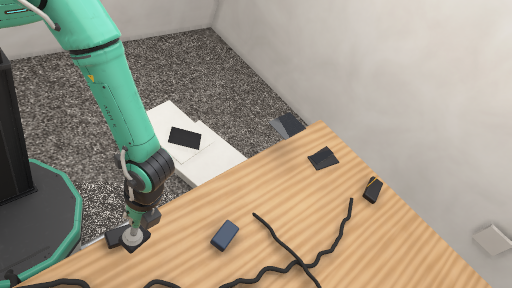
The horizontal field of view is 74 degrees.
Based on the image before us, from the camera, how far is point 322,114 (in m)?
2.576

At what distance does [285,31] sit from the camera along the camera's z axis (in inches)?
99.99

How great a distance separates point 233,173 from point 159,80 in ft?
4.766

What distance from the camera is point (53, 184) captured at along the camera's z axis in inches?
56.27

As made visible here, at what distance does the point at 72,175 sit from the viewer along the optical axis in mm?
1745

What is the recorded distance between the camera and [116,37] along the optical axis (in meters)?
0.456

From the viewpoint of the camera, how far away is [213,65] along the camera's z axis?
2742 millimetres

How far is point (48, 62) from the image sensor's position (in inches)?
84.55

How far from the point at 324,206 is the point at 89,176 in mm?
1233

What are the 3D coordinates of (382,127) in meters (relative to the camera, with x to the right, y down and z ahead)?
(0.846, -0.110, 2.279)

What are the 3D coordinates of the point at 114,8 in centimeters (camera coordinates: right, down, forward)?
(-94.2, -90.2, 227.0)

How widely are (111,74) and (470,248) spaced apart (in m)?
2.422

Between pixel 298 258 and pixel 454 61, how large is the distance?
1.479 meters

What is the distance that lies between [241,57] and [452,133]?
68.25 inches

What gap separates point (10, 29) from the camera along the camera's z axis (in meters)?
1.920

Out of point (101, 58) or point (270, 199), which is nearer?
point (101, 58)

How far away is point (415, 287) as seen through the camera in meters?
1.187

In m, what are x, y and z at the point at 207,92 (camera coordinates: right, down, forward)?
(-0.358, -0.380, 2.514)

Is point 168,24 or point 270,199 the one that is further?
point 168,24

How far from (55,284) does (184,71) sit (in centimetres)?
197.8

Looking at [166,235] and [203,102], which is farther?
[203,102]

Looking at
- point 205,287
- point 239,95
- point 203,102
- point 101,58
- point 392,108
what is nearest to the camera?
point 101,58

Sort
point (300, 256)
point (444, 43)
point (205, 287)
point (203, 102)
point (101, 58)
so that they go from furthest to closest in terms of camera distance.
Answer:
1. point (203, 102)
2. point (444, 43)
3. point (300, 256)
4. point (205, 287)
5. point (101, 58)
